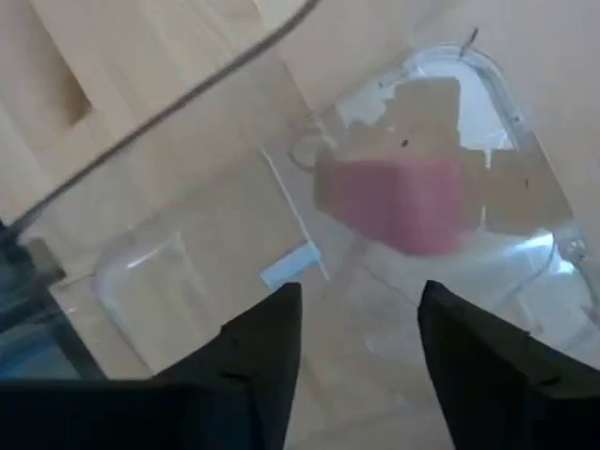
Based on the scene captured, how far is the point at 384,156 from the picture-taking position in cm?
17.1

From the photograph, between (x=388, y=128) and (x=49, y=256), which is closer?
(x=388, y=128)

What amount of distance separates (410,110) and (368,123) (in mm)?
18

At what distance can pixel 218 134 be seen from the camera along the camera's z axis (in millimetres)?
190

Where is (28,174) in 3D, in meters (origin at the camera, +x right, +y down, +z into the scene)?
(-0.145, -0.027, 0.225)

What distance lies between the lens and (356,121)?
17.1 cm

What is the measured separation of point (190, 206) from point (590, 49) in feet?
0.594

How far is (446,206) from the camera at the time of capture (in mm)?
169

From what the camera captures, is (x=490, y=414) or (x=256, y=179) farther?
(x=256, y=179)

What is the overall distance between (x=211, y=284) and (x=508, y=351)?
168mm

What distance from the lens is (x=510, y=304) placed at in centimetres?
17.4

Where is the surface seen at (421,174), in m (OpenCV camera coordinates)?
(0.052, -0.021, 0.169)

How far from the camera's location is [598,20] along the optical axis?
0.139 metres

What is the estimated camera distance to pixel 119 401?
0.036 metres

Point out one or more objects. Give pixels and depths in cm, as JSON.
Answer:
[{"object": "pink block", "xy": [399, 200], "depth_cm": 17.4}]

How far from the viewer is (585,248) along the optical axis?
16.0 centimetres

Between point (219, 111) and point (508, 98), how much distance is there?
0.401 ft

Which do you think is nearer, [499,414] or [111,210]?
[499,414]
